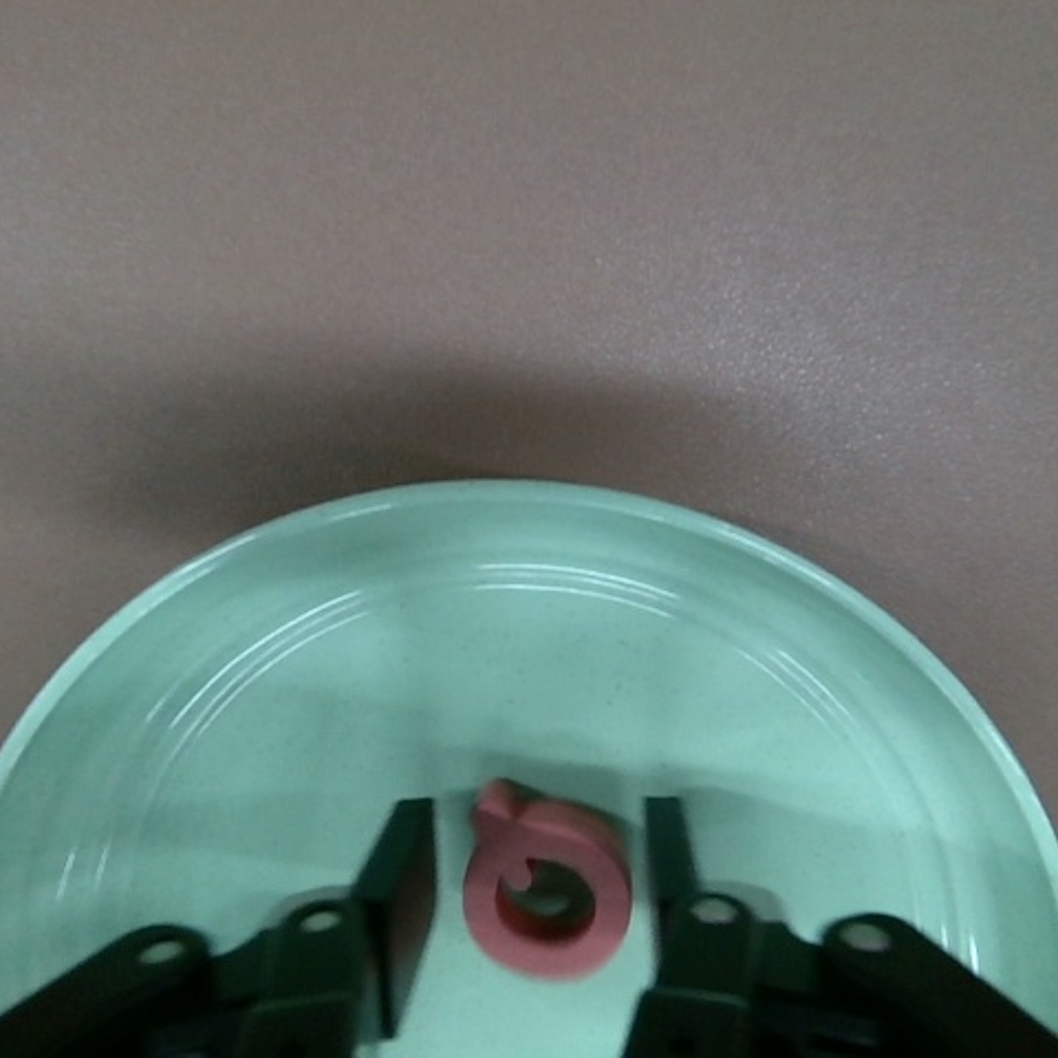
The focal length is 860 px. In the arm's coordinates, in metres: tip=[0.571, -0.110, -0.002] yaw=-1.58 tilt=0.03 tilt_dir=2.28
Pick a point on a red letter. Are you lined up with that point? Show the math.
Red letter: pixel (488, 900)
Spot straight below the gripper: (537, 843)
Error right in the image ≈ -0.008 m
Error up in the image ≈ -0.001 m
Image right, in the arm's axes = (cos(yaw), sin(yaw)) = (cos(-1.58), sin(-1.58)) = (-0.009, -1.000)
Image up, in the arm's axes = (-sin(yaw), cos(yaw)) = (1.000, -0.009)
Move = error right × image right + error up × image up = -0.008 × (-0.009, -1.000) + (-0.001) × (1.000, -0.009) = (-0.001, 0.008) m
Target = tip + move = (0.571, -0.110) + (-0.001, 0.008) = (0.570, -0.102) m
Distance to move = √((-0.001)² + 0.008²) = 0.008 m
Lined up (within 0.02 m)? 0.008 < 0.02, so yes
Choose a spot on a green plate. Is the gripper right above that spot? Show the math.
Green plate: pixel (547, 596)
Spot straight below the gripper: (537, 843)
Error right in the image ≈ 0.003 m
Error up in the image ≈ 0.049 m
Image right, in the arm's axes = (cos(yaw), sin(yaw)) = (cos(-1.58), sin(-1.58)) = (-0.009, -1.000)
Image up, in the arm's axes = (-sin(yaw), cos(yaw)) = (1.000, -0.009)
Move = error right × image right + error up × image up = 0.003 × (-0.009, -1.000) + 0.049 × (1.000, -0.009) = (0.049, -0.003) m
Target = tip + move = (0.571, -0.110) + (0.049, -0.003) = (0.620, -0.113) m
Distance to move = √(0.049² + (-0.003)²) = 0.049 m
Lined up (within 0.02 m)? 0.049 ≥ 0.02, so no
